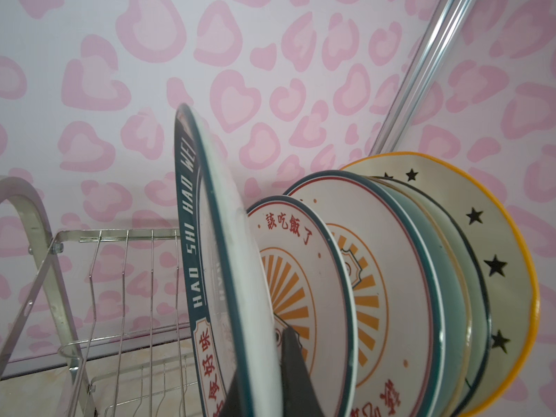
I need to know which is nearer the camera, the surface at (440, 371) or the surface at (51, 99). The surface at (440, 371).
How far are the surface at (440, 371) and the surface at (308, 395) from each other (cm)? 9.3cm.
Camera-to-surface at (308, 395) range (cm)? 5.8cm.
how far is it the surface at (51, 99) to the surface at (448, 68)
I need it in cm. 55.2cm.
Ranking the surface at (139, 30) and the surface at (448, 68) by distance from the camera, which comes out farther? The surface at (448, 68).
